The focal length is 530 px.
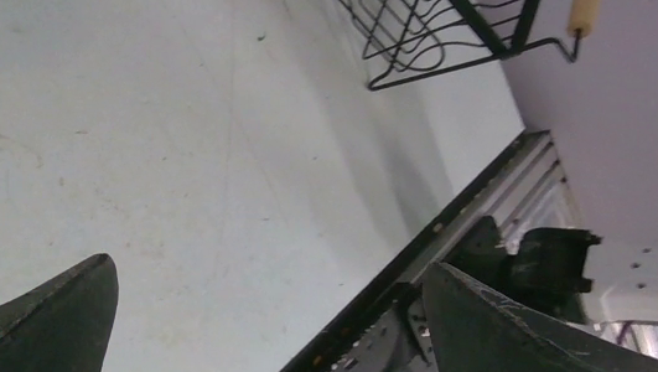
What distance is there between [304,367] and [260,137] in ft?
0.674

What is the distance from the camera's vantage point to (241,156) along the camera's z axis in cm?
44.0

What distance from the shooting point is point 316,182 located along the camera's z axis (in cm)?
49.2

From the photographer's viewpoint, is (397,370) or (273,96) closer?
(273,96)

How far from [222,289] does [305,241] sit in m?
0.095

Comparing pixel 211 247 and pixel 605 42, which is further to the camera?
pixel 605 42

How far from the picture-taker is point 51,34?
13.66 inches

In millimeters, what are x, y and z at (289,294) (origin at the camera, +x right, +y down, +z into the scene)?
(-35, 94, 454)

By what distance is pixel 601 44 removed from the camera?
0.707 m

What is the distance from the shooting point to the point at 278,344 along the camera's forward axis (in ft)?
1.441

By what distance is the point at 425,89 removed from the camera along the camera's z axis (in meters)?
0.622

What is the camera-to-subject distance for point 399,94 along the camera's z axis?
589mm

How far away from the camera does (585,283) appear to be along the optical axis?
1.583 feet

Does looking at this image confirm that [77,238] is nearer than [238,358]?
Yes

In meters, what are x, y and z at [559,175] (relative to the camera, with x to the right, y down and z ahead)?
(0.328, -0.014, 0.806)

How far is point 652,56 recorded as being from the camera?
2.237ft

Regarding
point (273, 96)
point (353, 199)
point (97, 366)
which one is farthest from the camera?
point (353, 199)

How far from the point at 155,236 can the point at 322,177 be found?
6.92 inches

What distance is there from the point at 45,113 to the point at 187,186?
0.372 feet

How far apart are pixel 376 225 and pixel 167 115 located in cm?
23.9

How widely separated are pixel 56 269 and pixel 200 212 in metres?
0.115

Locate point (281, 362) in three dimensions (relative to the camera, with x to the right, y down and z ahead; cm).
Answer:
(-4.1, 14.8, 43.9)

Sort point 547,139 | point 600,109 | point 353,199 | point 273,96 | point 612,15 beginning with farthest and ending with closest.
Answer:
point 547,139 → point 600,109 → point 612,15 → point 353,199 → point 273,96
